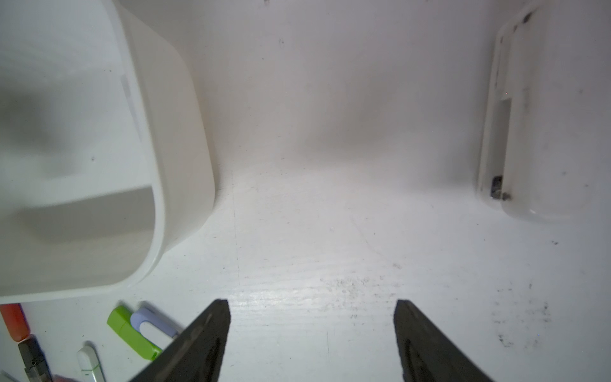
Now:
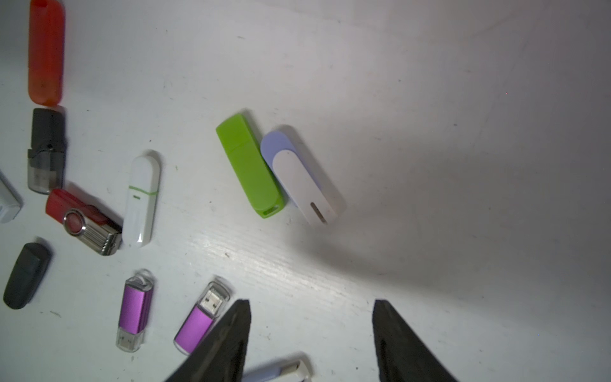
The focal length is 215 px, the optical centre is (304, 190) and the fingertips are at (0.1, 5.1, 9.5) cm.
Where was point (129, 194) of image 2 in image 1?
[83, 374]
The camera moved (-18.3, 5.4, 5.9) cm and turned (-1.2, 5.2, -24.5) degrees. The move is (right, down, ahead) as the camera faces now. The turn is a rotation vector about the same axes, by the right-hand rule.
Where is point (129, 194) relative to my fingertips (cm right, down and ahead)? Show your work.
Match in image 1: (83, 374)
Lens distortion: small
Corrected for the turn = (83, 374) rotated by (1.2, -5.2, 24.5) degrees = (-23, 265)
Shift in x = -23 - 129 = -152 px
Pixels from centre = -23 - 304 = -327 px
Depth = (focal length * move right - pixels from centre * move ahead) / shift = (215 * (-18.3) - (-327) * 5.9) / (-152) = (-3934.5 - (-1929.3)) / (-152) = -2005.2 / (-152) = 13.2 cm
Right of the camera = (x - centre x) * depth / focal length = (129 - 304) * 13.2 / 215 = -10.7 cm
Down from the camera = (y - centre y) * depth / focal length = (194 - 190) * 13.2 / 215 = 0.2 cm
Offset = (right, down, depth) - fingertips = (-10.7, 0.2, 13.2) - (0.1, 5.1, 9.5) = (-10.8, -4.9, 3.7) cm
Would the fingertips close on that exact spot? no
